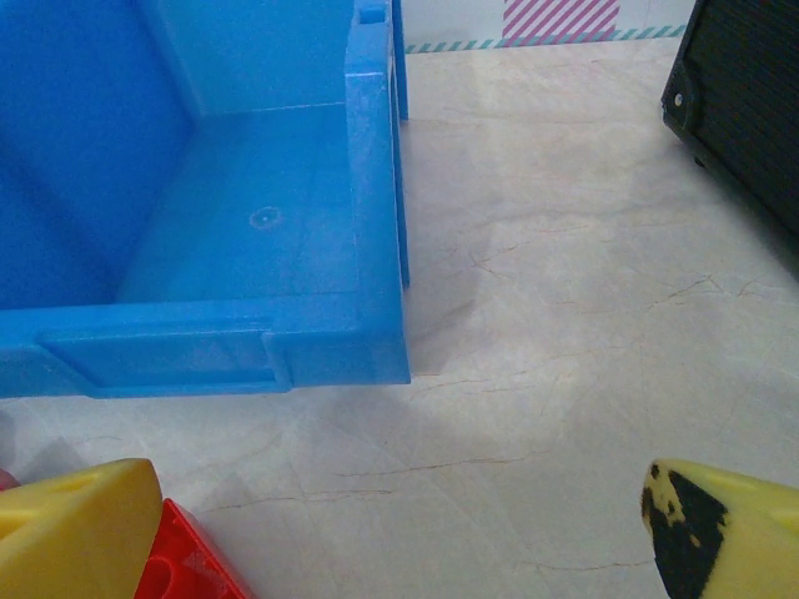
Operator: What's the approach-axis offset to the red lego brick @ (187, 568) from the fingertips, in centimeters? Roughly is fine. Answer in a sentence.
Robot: Depth-wise, along the approach, the red lego brick @ (187, 568) lies in front of the fingers by 3 cm.
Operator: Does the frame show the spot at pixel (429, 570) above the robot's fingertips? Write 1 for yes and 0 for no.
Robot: 0.
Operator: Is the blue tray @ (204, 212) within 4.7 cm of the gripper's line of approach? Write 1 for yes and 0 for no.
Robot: 0
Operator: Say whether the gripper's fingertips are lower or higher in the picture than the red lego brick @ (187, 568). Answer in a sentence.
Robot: The gripper's fingertips are higher in the picture.
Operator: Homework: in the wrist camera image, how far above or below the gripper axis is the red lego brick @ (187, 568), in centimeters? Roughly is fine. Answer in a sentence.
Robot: The up/down move of the end effector in its own frame that lines it up with the red lego brick @ (187, 568) is 7 cm down.
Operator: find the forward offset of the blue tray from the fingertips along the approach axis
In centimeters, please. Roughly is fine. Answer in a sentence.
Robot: In the pointing direction, the distance still to close between the jaws and the blue tray is 19 cm.
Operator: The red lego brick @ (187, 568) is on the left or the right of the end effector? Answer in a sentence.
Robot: The red lego brick @ (187, 568) lies to the gripper's left.
